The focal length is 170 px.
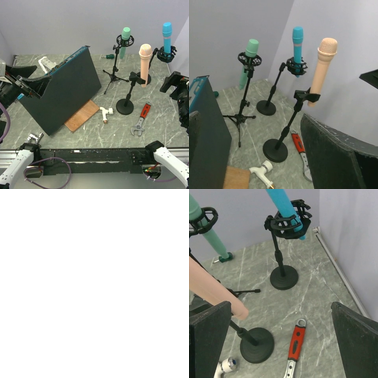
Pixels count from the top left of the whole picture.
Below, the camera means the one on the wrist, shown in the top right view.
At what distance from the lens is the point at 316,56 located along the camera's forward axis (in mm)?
933

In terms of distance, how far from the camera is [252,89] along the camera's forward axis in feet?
3.36

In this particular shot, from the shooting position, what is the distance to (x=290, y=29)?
38.87 inches

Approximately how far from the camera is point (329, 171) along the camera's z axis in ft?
0.32

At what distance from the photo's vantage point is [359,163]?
0.07 meters

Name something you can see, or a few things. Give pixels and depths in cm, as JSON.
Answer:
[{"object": "peach microphone", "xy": [323, 67], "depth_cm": 50.2}]

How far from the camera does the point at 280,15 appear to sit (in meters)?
0.93

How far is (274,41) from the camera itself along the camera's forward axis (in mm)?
1024

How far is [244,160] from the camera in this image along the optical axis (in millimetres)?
637

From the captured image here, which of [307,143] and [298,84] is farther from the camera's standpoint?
[298,84]

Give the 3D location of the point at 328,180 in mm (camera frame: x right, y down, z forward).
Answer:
(25, 48, 98)

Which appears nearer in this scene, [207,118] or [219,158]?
[207,118]

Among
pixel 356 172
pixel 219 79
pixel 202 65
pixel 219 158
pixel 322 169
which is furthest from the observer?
pixel 219 79

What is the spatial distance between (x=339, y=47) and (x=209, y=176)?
0.77 meters

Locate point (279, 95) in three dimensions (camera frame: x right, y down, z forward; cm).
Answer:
(-2.8, 0.3, 107.2)

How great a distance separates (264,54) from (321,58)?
1.962 feet

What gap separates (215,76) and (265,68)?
1.205 feet

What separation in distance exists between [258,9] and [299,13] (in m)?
0.24
